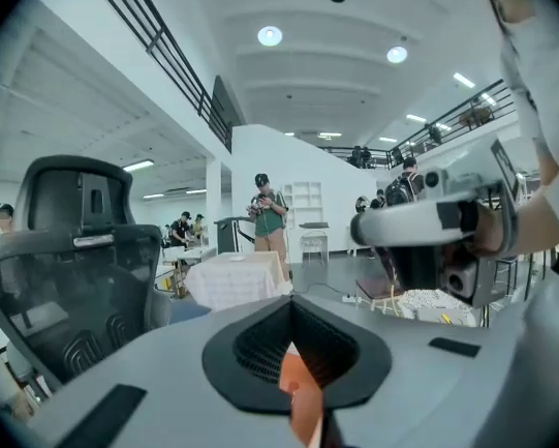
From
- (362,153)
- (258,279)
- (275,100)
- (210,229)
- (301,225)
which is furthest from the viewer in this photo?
(362,153)

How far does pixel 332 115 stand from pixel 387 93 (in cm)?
196.5

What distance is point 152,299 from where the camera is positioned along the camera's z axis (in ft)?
1.751

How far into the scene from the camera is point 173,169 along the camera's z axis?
10.756 feet

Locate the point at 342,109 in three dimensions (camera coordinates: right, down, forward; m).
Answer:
(2.038, -3.831, 4.231)

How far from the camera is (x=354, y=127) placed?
4.888m

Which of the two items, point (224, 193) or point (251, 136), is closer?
point (251, 136)

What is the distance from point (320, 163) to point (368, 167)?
2567 mm

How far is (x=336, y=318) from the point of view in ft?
0.207

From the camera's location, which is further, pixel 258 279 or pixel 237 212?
pixel 237 212

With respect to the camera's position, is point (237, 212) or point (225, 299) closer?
point (225, 299)

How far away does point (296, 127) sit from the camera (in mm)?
5244

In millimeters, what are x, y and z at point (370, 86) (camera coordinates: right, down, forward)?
(2551, -3998, 3171)

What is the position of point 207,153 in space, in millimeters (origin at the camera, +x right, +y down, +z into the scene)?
(-1317, -1264, 2565)

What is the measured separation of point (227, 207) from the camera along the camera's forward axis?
431.0cm

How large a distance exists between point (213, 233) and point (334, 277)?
2.158 m

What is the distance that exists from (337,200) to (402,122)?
4379 millimetres

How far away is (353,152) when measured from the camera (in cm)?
489.3

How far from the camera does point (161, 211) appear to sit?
4.332 meters

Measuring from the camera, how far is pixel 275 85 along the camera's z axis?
3.511 meters

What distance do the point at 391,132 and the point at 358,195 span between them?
3.705m

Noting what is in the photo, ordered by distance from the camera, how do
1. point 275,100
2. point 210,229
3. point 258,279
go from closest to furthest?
point 258,279 < point 210,229 < point 275,100

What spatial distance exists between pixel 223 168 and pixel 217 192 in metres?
0.792
